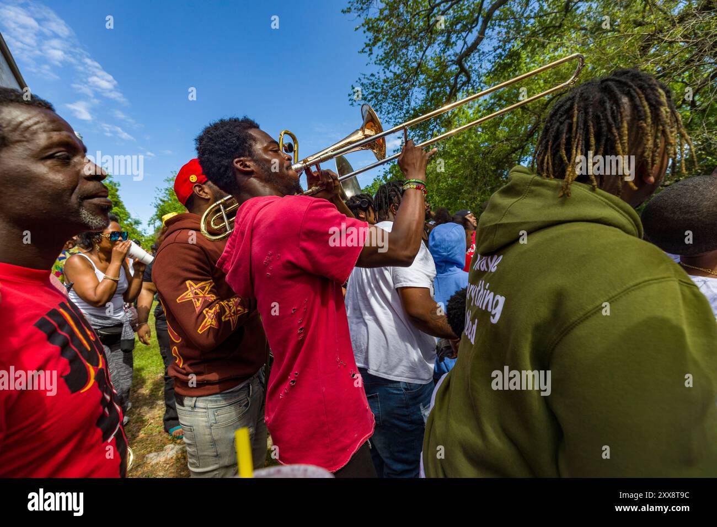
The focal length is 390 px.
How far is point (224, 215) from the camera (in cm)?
117.9
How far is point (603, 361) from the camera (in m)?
0.50
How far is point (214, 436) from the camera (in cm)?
107.0
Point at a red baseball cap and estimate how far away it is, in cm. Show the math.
Position in the image: (188, 180)
Endpoints: (179, 202), (198, 159)
Apparent size = √((198 - 179)² + (202 - 159)²) = 47 px
Physical size ≈ 15.0 cm
Distance from the camera = focal length · physical size / apparent size = 390 · 15.0 / 47 = 124.5 cm
